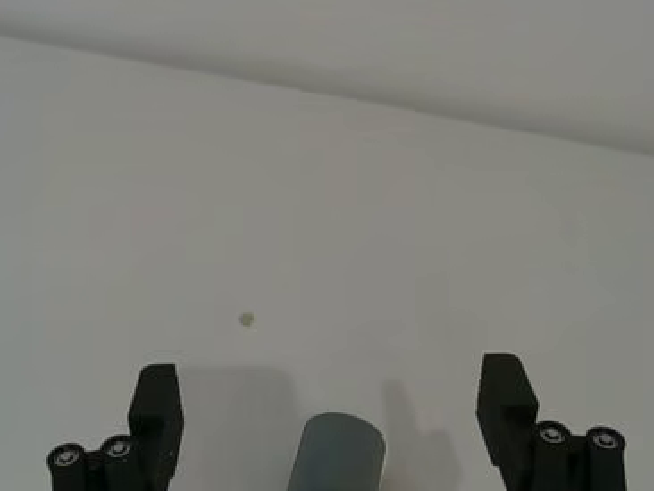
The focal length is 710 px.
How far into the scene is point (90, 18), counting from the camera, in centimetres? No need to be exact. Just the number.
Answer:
42
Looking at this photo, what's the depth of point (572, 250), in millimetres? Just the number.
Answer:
329
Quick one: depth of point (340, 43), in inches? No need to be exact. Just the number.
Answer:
16
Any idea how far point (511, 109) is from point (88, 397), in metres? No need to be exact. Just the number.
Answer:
0.27
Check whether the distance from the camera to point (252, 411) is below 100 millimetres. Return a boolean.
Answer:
False
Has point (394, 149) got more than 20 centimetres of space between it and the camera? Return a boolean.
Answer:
True
